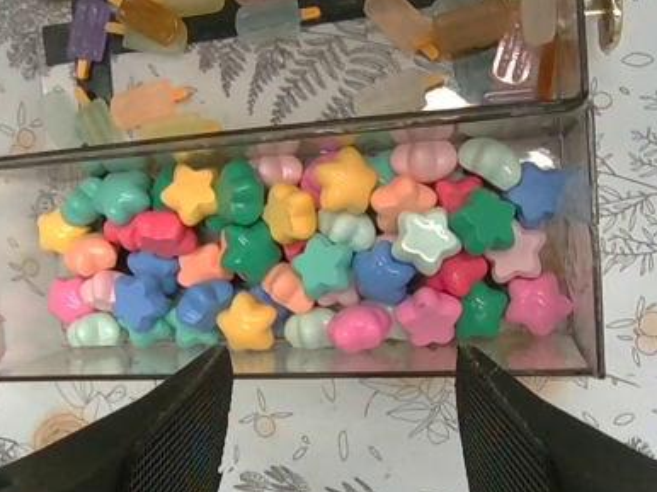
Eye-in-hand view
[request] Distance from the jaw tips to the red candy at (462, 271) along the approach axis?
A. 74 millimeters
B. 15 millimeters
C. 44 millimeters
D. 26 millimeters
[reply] A
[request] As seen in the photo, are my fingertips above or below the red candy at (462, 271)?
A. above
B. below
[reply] B
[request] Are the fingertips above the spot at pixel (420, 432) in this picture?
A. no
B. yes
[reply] B
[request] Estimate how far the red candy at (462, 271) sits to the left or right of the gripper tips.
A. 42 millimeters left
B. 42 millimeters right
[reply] B
